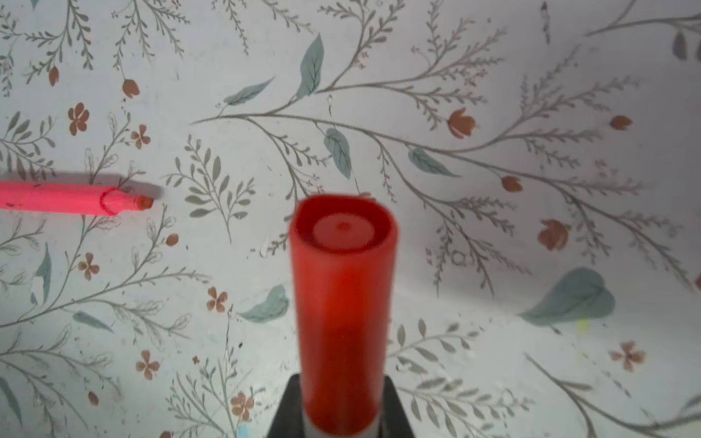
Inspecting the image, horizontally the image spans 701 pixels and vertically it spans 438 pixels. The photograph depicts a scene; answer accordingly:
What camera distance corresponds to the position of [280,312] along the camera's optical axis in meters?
0.167

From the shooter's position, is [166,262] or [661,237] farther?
[166,262]

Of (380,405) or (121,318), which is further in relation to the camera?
(121,318)

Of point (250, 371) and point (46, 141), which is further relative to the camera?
point (46, 141)

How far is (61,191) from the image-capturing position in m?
0.180

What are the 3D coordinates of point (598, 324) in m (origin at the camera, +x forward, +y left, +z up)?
(0.138, -0.096, -0.038)

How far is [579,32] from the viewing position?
0.135 metres

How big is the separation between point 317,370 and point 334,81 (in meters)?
0.129

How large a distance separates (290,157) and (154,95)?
86 mm

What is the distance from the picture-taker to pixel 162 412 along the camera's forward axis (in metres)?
0.183

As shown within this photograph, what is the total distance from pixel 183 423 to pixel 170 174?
12.2cm

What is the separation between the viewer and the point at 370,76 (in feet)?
0.503

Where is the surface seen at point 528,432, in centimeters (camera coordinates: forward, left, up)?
(14.5, -7.2, -8.1)

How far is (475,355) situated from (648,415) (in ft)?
0.206

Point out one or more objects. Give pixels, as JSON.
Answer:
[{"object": "red-capped white pen", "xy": [343, 299]}]

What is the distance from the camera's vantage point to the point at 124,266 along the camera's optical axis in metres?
0.186

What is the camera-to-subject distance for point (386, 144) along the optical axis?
0.153 metres

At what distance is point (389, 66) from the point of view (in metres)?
0.151
